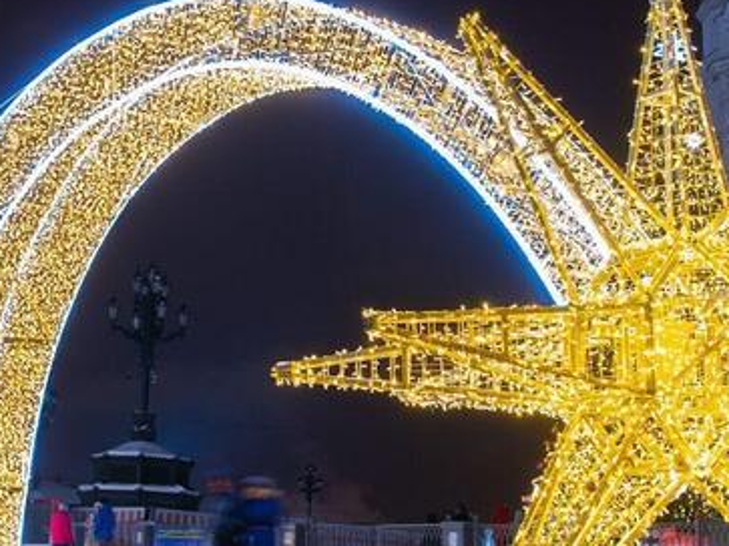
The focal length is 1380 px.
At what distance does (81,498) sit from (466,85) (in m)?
25.9

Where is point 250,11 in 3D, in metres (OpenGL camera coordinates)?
(-1.07, 2.45, -12.95)

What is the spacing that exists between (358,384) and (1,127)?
7248mm

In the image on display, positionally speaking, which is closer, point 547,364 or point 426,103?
point 547,364

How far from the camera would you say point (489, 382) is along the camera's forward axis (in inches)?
359

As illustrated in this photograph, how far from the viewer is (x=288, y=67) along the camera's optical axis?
12695mm

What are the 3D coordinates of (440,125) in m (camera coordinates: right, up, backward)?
(0.62, 1.20, -11.35)

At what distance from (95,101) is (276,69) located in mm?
2334

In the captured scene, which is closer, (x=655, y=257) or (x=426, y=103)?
(x=655, y=257)

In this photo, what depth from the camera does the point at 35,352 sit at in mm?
15359

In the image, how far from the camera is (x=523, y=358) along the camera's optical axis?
864cm

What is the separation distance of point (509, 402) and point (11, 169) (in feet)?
25.4

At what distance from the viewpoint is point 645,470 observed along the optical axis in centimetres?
822

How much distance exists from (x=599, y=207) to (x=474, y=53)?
4.42ft

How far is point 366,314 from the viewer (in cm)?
793

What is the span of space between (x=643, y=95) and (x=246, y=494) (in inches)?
256

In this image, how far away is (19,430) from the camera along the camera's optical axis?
1532cm

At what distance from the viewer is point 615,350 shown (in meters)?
8.44

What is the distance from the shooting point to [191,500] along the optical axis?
34.1 metres

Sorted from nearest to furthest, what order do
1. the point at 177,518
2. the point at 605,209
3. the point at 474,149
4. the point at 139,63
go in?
the point at 605,209, the point at 474,149, the point at 139,63, the point at 177,518

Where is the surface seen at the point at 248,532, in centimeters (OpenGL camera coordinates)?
(-119, -266, -1403)

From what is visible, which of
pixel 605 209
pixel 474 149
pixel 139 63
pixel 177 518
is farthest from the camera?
pixel 177 518
